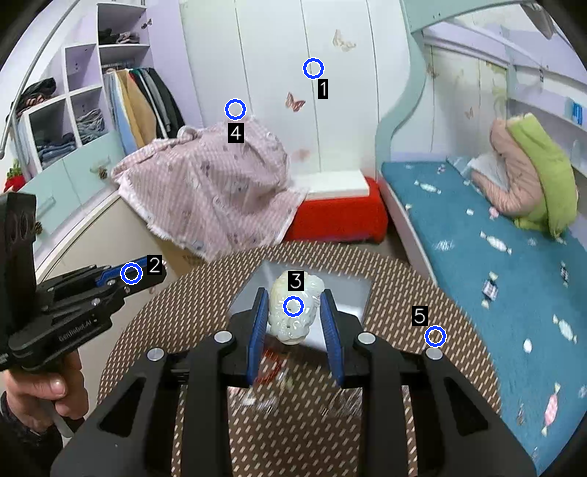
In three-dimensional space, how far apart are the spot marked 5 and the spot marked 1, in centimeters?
About 140.4cm

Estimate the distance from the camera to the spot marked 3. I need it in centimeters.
About 11.6cm

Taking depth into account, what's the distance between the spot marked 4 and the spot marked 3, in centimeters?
About 146.6cm

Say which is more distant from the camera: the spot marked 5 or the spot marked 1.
The spot marked 1

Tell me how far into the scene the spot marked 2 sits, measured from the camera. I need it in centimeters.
About 14.1cm

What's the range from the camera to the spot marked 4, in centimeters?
About 124.4cm

